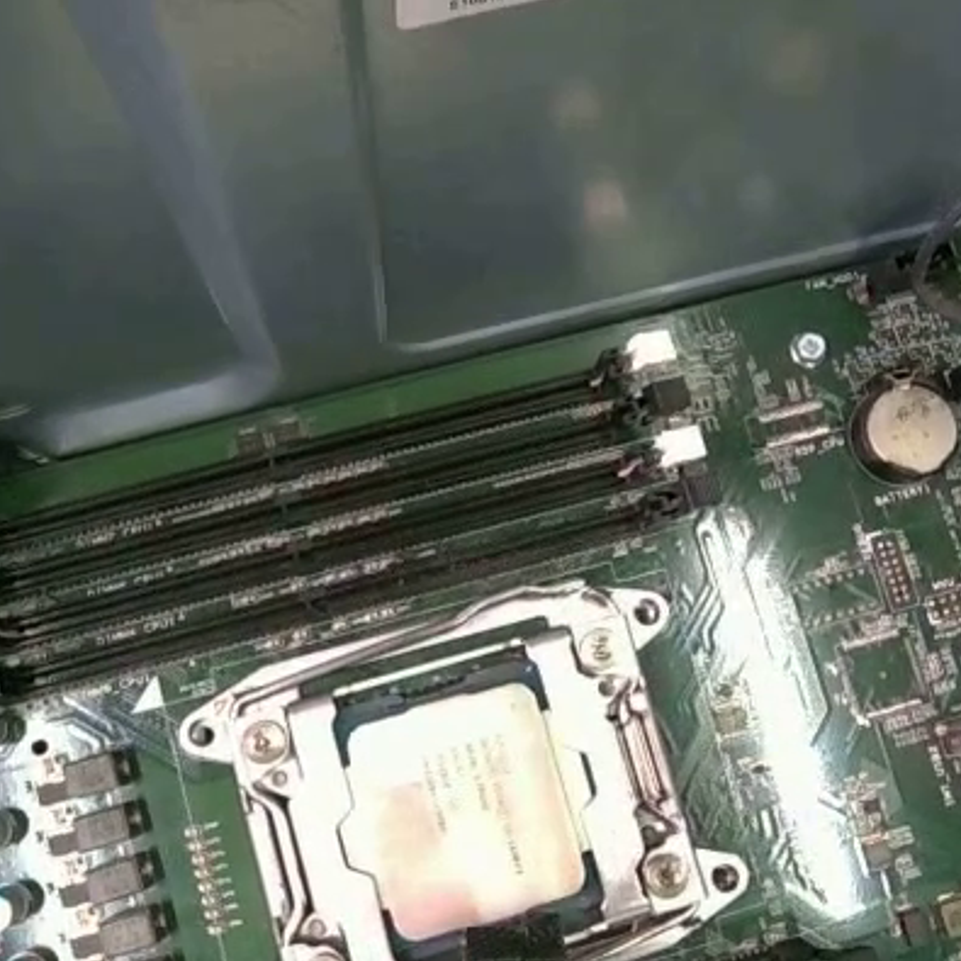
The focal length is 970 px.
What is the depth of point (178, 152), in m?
0.121
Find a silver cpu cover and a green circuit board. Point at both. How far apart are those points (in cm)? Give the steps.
Silver cpu cover: at (453, 772), depth ≈ 18.8 cm
Green circuit board: at (860, 614), depth ≈ 20.5 cm
Difference across the image ≈ 9.2 cm
Depth difference = 20.5 - 18.8 = 1.7 cm
Straight-line distance = sqrt(difference across the image^2 + depth difference^2) = sqrt(9.2^2 + 1.7^2) = 9.4 cm
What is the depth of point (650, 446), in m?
0.192
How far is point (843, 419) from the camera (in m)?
0.211
